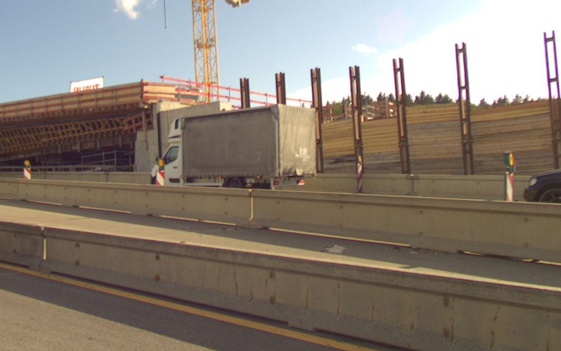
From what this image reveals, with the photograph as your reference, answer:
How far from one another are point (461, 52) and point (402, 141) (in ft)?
13.9

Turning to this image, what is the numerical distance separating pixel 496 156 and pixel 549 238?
1586 cm

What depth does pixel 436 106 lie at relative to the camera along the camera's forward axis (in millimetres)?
24034

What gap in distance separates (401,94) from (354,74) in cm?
254

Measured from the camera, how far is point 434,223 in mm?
8993

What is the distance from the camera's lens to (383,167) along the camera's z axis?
25082 mm

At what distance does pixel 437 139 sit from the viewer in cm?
2405

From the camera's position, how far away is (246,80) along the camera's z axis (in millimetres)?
28786

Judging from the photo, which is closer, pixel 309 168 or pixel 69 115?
pixel 309 168

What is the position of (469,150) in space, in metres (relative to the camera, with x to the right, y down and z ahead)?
(7.47, -1.00, 23.43)

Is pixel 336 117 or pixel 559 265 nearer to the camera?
pixel 559 265

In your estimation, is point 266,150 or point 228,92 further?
point 228,92

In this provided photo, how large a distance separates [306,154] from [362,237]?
29.0ft

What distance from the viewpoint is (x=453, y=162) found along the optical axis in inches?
935

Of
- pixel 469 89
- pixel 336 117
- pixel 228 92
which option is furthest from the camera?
pixel 228 92

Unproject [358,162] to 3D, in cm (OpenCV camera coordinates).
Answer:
(344, -60, 2561)

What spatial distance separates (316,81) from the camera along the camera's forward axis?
26.7 meters

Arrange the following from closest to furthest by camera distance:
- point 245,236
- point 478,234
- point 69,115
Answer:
point 478,234 → point 245,236 → point 69,115

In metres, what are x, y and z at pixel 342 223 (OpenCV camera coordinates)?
(1.08, 0.83, 10.10)

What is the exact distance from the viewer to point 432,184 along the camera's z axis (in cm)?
2013

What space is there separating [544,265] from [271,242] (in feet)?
13.2

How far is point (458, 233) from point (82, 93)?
3084 cm

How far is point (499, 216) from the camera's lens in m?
8.36
